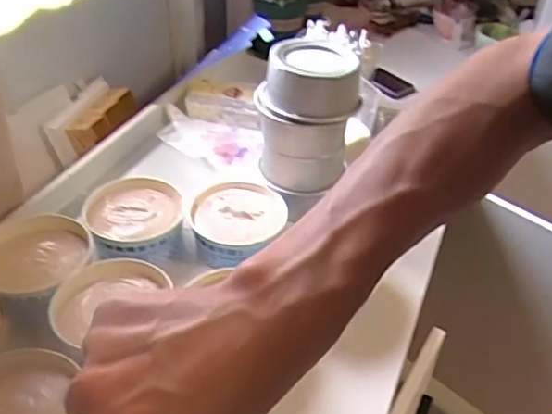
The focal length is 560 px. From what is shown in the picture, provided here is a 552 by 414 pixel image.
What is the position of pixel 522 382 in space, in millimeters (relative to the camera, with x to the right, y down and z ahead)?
(648, 459, 1467)

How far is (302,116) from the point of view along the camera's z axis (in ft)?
2.81

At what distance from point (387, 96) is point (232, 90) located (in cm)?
37.6

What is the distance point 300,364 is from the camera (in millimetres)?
281

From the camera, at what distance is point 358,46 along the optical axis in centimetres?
121.7

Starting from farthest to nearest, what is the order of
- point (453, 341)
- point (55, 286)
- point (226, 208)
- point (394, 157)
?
1. point (453, 341)
2. point (226, 208)
3. point (55, 286)
4. point (394, 157)

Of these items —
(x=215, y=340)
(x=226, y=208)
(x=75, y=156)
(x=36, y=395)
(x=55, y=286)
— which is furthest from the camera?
(x=75, y=156)

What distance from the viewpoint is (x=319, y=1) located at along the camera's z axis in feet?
5.28

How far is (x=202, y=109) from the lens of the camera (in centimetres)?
122.4

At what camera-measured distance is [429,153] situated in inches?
12.27

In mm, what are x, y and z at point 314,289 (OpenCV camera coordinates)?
(19, 40, 275)

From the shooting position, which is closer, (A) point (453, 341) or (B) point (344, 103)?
(B) point (344, 103)

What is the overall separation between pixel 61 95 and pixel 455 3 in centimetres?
118.6

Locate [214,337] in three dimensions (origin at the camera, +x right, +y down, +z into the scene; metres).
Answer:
(-0.028, 0.060, 0.262)

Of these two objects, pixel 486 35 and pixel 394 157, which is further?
pixel 486 35

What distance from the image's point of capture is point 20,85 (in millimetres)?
1192

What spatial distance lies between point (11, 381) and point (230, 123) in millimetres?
703

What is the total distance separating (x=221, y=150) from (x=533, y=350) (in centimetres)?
98.0

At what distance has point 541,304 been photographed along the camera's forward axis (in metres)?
1.44

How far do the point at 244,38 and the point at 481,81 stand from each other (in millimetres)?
1000

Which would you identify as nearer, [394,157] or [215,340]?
[215,340]

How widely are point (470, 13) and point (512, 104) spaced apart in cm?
158.9

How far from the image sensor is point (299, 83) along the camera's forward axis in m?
0.84
